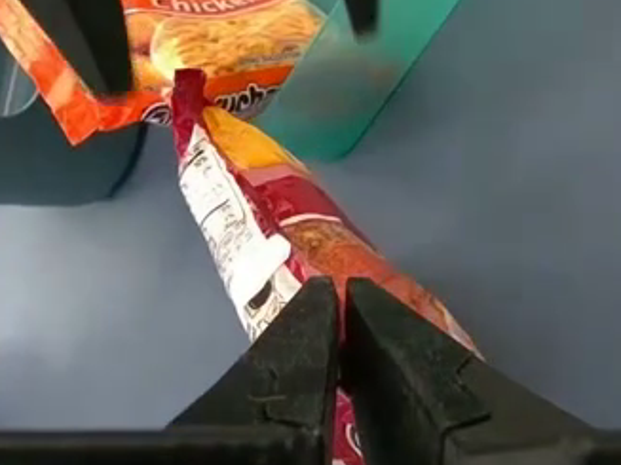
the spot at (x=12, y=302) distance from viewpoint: 39.6 centimetres.
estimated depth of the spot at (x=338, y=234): 13.4 centimetres.
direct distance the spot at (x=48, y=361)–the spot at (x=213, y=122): 26.6 centimetres.
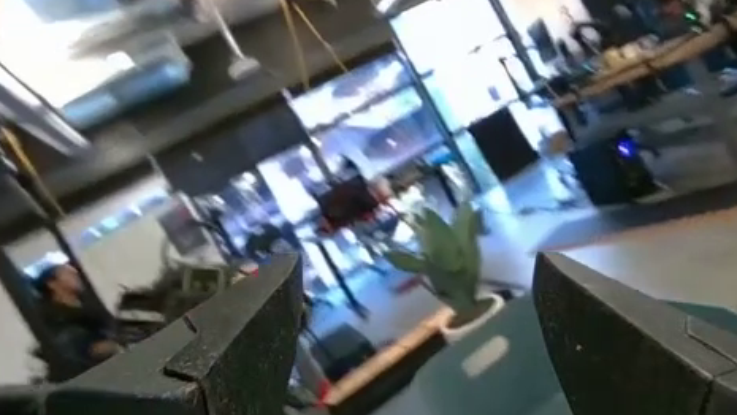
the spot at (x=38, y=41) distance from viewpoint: 328.0 centimetres.
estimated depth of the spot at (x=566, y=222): 342.5 centimetres.
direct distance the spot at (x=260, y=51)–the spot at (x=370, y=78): 96.2 centimetres.
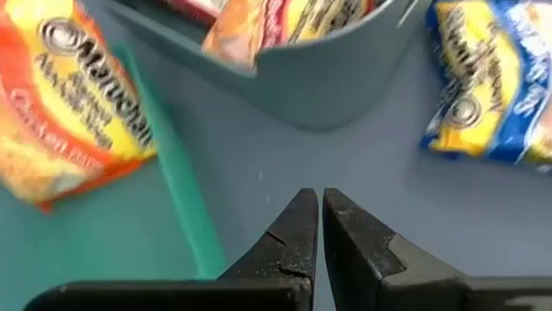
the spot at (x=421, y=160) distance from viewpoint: 23.4 centimetres.
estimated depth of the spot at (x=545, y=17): 22.2 centimetres.
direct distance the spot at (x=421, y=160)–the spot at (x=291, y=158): 8.9 centimetres.
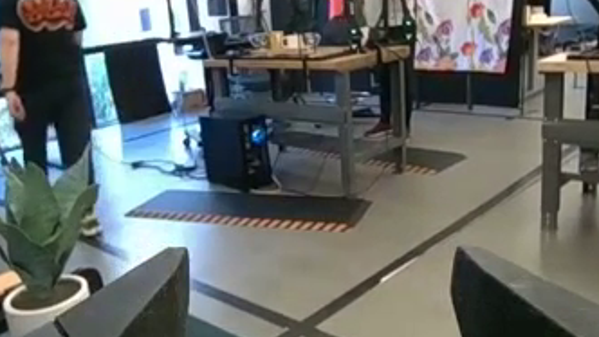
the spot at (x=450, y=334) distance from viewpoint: 205.7 centimetres.
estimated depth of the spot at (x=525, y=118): 477.4 centimetres.
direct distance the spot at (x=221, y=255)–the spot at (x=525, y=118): 308.5 centimetres.
